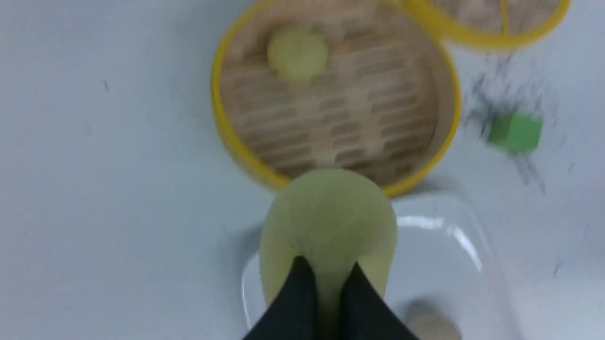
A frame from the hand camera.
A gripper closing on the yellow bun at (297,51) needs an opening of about 6 centimetres.
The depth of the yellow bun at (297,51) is 41 centimetres.
